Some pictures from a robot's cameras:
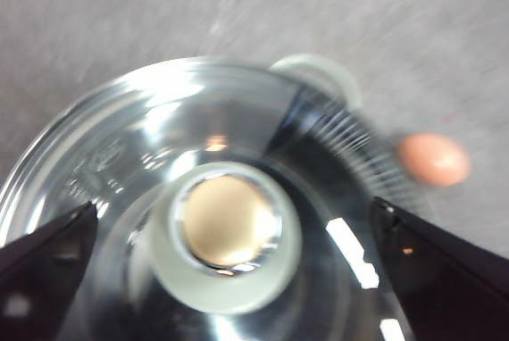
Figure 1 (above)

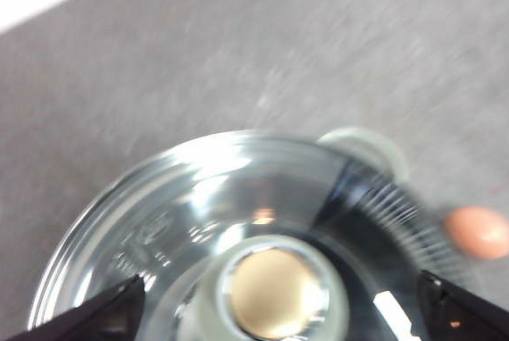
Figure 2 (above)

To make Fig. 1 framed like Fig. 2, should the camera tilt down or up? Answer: up
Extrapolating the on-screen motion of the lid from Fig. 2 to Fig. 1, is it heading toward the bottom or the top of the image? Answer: the top
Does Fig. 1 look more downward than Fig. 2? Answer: yes
